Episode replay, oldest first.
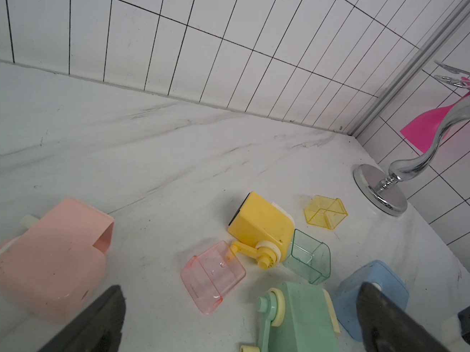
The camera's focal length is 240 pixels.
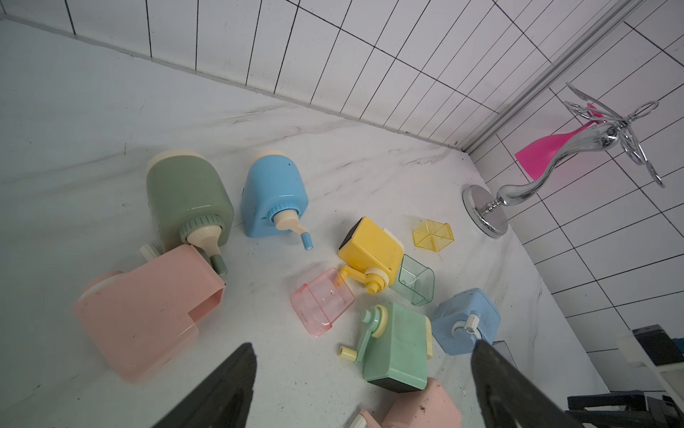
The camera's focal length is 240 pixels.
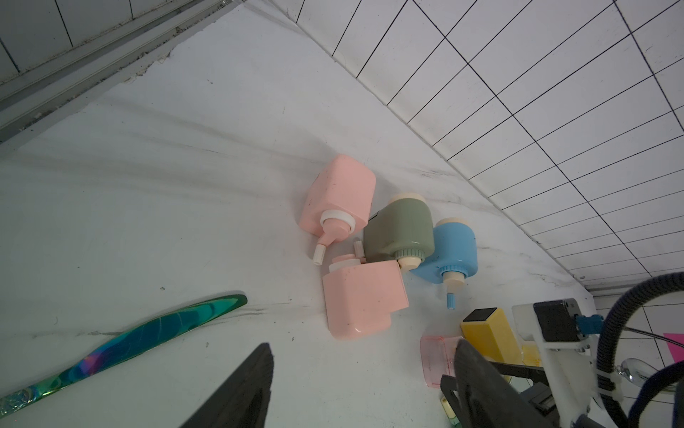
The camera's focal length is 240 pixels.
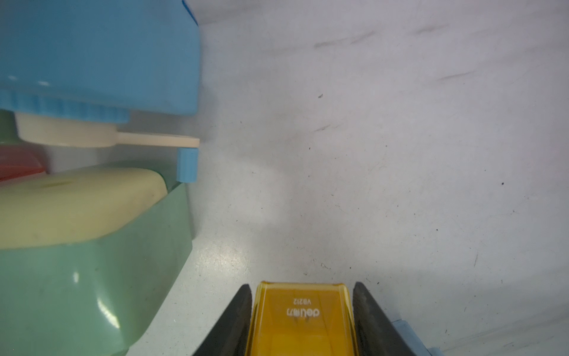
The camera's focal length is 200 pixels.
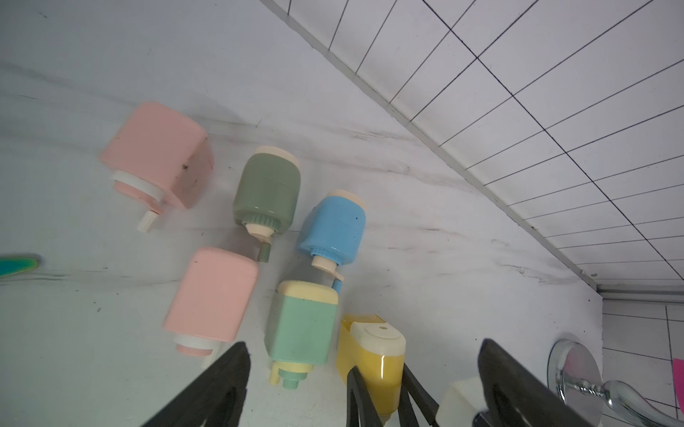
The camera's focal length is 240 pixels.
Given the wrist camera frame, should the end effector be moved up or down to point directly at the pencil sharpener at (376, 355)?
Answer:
down
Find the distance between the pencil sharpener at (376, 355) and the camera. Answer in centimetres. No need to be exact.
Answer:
22 cm
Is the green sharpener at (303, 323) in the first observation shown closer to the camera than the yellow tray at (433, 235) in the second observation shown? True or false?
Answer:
true
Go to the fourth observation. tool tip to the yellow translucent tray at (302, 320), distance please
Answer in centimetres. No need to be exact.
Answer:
2 cm
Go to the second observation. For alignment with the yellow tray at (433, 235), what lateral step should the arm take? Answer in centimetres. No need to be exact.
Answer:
right: 14 cm
